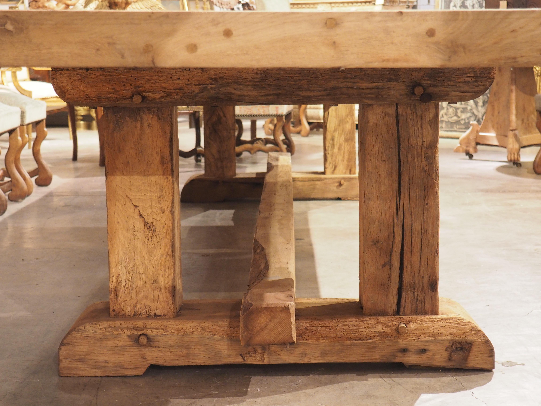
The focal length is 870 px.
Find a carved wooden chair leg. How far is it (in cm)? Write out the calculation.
Pixel: (12, 169)
Endpoints: (12, 130), (17, 201)
Span in pixels = sqrt((17 - 12)**2 + (201 - 130)**2) = 71 px
True span ~ 33.0 cm
Distance from the camera = focal length * true span / span in pixels = 870 * 33.0 / 71 = 404.4 cm
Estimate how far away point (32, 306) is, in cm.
289.8
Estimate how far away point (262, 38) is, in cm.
226.9
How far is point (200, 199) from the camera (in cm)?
404.2
